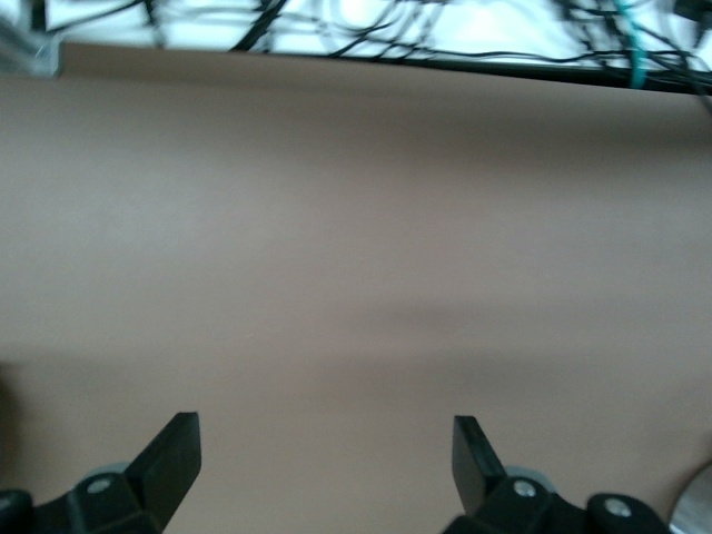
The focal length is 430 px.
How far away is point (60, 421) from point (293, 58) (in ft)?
1.626

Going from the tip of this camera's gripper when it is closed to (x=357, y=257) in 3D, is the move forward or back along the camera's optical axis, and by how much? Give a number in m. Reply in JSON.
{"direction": "forward", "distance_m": 0.348}

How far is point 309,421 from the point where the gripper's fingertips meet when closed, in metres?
0.375

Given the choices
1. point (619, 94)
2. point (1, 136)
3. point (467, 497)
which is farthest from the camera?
point (619, 94)

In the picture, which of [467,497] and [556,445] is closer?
[467,497]

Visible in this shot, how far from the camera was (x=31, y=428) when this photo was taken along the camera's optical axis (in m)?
0.486

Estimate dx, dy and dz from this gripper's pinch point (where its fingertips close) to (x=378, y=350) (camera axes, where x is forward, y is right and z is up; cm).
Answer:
(35.5, 3.5, -3.9)

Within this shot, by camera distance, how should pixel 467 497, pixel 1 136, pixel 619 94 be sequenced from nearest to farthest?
pixel 467 497
pixel 1 136
pixel 619 94

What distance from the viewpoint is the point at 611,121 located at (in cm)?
53.5

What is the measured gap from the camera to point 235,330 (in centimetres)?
50.2

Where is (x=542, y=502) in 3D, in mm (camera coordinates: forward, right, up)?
(99, 42, -54)

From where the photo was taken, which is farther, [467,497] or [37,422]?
[37,422]

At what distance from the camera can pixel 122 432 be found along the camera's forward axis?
1.625ft

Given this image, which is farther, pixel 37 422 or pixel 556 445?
pixel 556 445

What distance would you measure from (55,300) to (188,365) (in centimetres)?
16.5

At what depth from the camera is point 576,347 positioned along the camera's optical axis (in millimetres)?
542

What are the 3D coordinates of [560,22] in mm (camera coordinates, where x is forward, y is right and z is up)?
(524, 248, 303)

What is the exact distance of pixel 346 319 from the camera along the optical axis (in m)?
0.513

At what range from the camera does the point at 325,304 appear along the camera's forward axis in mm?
510

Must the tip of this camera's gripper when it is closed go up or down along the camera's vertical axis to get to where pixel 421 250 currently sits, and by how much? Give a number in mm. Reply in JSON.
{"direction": "up", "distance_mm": 81}

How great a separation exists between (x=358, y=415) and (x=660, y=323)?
0.406 metres

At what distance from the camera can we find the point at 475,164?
521mm

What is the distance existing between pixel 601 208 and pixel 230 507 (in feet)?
1.917

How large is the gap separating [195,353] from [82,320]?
0.428 feet

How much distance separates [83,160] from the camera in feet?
1.570

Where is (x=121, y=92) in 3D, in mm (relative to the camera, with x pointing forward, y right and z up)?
(479, -266, 198)

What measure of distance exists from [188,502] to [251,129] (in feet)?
1.458
